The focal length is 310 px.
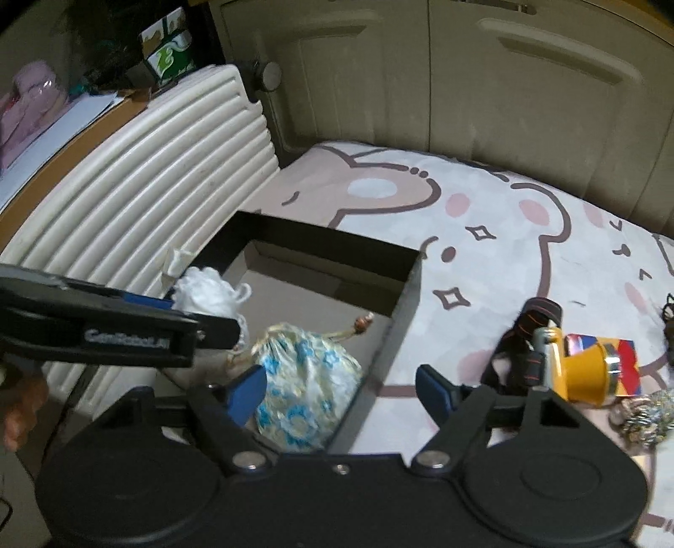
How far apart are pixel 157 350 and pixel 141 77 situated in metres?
0.597

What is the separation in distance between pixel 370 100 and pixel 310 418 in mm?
443

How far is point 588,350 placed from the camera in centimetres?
18.4

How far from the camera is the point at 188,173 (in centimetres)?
33.3

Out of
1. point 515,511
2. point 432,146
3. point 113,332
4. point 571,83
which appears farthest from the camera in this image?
point 432,146

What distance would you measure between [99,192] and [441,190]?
1.322 feet

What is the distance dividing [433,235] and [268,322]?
0.657 feet

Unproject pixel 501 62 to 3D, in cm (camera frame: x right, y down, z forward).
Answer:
(20.0, -29.2, 27.9)

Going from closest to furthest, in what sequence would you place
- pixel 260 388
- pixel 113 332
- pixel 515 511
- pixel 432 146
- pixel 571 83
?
pixel 515 511, pixel 113 332, pixel 260 388, pixel 571 83, pixel 432 146

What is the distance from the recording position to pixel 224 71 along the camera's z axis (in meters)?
0.309

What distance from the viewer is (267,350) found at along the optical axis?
248 millimetres

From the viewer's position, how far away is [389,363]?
0.244m

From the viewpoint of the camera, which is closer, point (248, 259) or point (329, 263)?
point (329, 263)

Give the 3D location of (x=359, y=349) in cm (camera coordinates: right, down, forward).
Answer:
(1.4, 4.8, 27.0)

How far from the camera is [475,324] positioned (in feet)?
0.880

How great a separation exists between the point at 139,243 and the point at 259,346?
0.650 feet

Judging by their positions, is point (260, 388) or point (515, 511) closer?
point (515, 511)

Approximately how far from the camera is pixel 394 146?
0.470 metres

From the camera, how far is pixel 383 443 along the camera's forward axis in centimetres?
22.1

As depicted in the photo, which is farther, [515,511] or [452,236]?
[452,236]

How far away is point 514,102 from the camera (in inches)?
12.43

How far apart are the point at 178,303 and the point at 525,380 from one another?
24.0cm

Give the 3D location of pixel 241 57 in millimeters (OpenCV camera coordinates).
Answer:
(-183, -422, 422)
